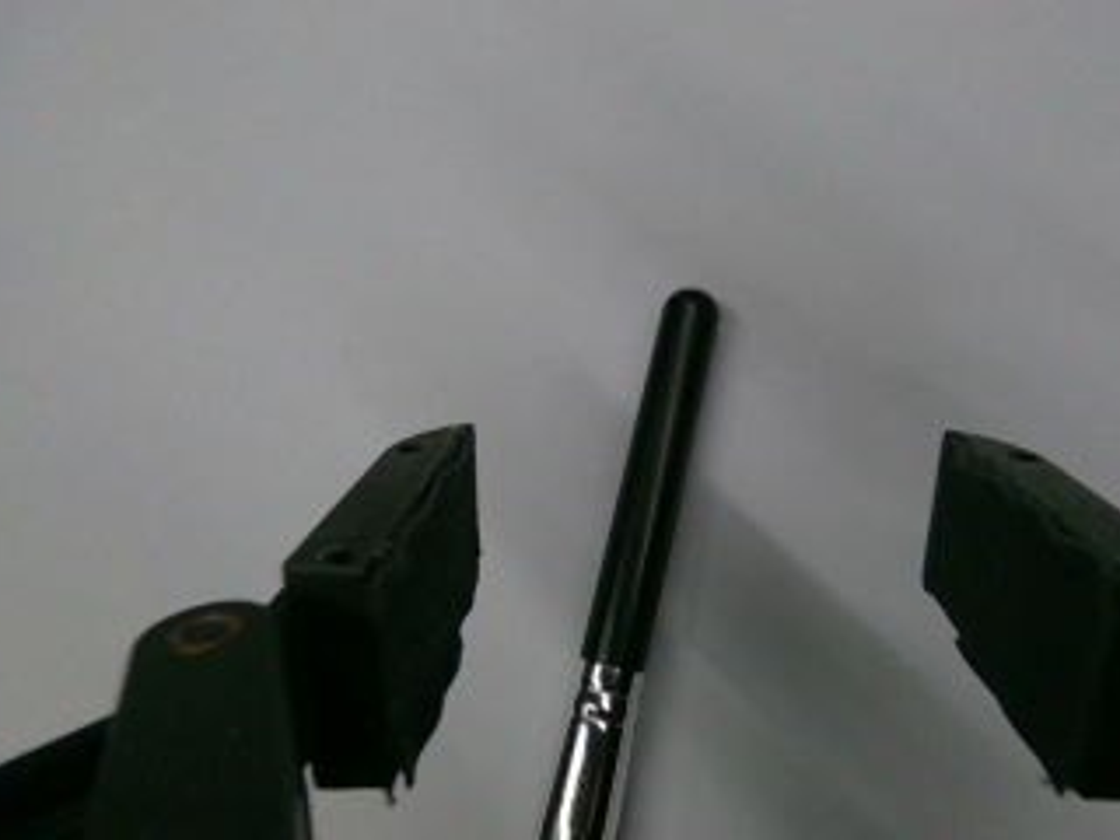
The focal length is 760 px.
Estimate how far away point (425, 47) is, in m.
0.189
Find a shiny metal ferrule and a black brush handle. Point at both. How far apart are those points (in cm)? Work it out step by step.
Shiny metal ferrule: pixel (575, 792), depth ~ 13.1 cm
Black brush handle: pixel (631, 572), depth ~ 13.9 cm
Offset in the image plane ~ 3.8 cm
Depth offset = 13.9 - 13.1 = 0.8 cm
Distance = sqrt(offset in the image plane**2 + depth offset**2) = sqrt(3.8**2 + 0.8**2) = 3.9 cm
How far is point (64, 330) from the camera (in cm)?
17.9
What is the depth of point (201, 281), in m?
0.178
